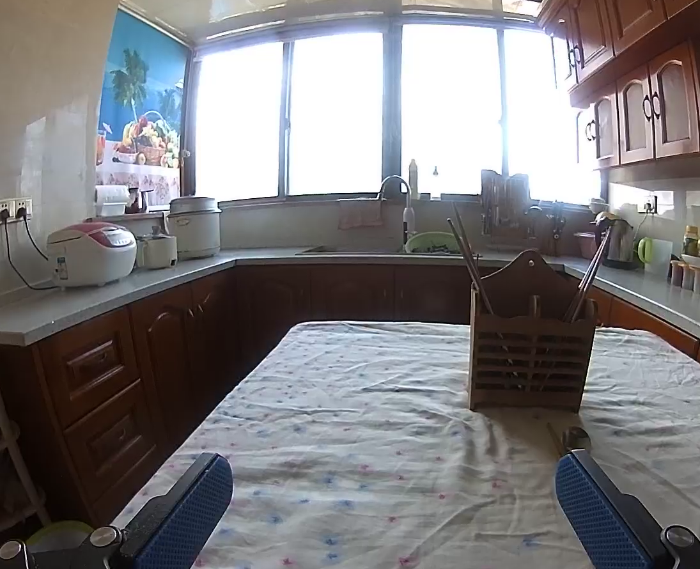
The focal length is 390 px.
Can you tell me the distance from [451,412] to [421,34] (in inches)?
97.17

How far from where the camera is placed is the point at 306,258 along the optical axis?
1.674 m

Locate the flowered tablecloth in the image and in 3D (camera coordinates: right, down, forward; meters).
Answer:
(344,496), at (-0.007, 0.173, 0.292)

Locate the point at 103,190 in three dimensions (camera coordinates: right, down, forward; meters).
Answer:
(-1.152, -0.473, 1.551)

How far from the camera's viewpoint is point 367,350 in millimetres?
646

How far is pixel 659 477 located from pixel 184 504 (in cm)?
39.6

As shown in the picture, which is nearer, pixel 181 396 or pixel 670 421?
pixel 670 421

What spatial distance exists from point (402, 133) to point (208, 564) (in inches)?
93.15

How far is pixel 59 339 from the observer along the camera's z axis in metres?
0.766

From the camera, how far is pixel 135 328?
3.544ft

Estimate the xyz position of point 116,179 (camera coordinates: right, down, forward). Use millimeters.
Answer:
(-1242, -592, 1791)

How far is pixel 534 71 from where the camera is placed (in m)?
2.037

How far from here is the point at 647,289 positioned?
38.32 inches

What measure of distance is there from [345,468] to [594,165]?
1975 millimetres

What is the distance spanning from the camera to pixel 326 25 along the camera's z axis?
2.175 meters

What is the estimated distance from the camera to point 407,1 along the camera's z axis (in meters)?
1.934

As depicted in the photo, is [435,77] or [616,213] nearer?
[616,213]

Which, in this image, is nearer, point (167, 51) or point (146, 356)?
point (146, 356)
